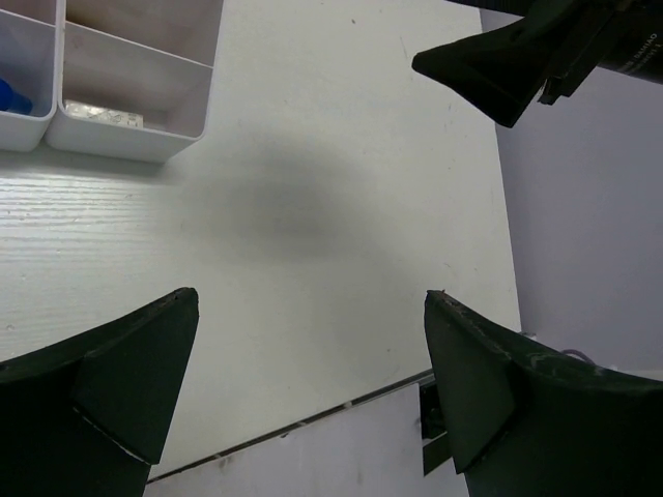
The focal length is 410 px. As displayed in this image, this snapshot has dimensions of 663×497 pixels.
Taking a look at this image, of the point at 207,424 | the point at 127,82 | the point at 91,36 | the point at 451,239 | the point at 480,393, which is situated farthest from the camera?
the point at 451,239

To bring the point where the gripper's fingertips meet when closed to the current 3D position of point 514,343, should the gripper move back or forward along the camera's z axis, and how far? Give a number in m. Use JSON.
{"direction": "back", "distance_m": 0.057}

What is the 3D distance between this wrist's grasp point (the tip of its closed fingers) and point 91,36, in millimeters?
219

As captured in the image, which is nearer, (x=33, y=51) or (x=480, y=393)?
(x=480, y=393)

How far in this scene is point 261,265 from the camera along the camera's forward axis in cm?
40.6

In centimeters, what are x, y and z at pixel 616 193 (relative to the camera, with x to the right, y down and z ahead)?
(50.4, -10.2, 69.1)

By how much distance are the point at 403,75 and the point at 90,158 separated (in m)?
0.457

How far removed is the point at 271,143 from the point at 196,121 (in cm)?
13.3

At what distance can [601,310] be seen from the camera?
71.8 cm

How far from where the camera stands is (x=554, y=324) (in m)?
0.773

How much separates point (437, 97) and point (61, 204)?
565 mm

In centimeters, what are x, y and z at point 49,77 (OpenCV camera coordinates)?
(-16.4, -10.5, 24.0)

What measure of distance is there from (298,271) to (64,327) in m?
0.219

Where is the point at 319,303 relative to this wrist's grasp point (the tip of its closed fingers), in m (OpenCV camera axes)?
(0.001, 0.040, 0.300)

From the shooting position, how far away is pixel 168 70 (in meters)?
0.286

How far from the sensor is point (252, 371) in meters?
0.387

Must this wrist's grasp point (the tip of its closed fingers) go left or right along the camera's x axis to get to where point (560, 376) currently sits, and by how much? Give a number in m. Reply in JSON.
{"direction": "right", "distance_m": 0.046}

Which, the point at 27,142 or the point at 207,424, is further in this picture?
the point at 207,424

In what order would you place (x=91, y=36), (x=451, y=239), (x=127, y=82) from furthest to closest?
(x=451, y=239) > (x=127, y=82) > (x=91, y=36)

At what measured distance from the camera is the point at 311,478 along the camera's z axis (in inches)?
16.28

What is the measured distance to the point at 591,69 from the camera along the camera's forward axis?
232mm

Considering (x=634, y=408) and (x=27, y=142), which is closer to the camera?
(x=634, y=408)

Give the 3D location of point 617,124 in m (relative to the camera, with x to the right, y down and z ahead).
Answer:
(0.502, -0.218, 0.686)

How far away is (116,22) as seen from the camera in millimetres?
305

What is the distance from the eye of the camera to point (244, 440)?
0.375 meters

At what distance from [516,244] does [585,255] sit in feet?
0.403

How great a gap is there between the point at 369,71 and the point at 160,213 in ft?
1.171
